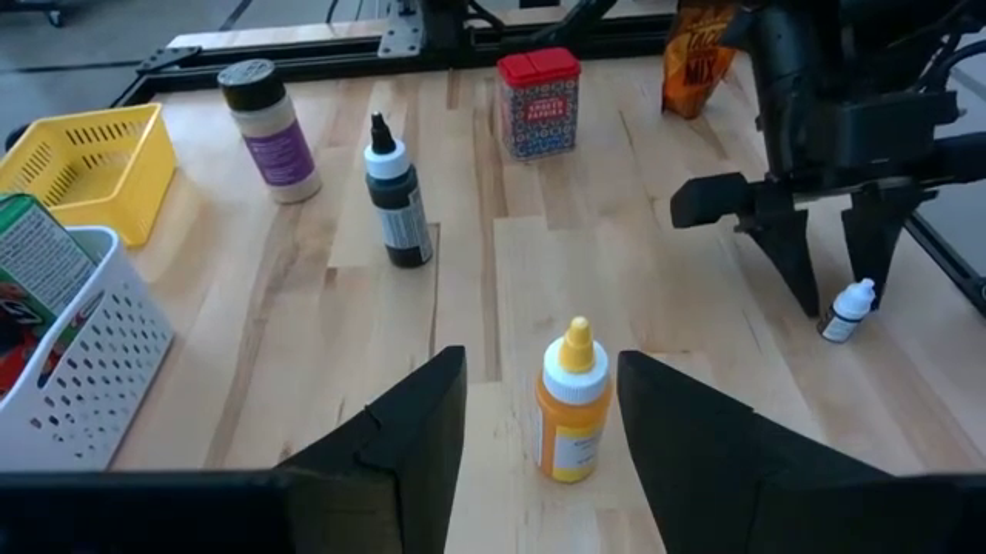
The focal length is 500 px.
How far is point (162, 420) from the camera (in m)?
0.304
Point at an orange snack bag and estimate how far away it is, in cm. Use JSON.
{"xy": [701, 56], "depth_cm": 46.5}
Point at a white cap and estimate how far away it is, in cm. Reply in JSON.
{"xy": [387, 160], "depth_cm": 31.9}
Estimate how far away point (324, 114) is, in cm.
54.8
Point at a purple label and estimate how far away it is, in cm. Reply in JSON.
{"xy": [271, 131], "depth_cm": 39.4}
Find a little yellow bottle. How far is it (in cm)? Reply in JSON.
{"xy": [570, 403], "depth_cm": 20.9}
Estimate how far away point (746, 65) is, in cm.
57.3
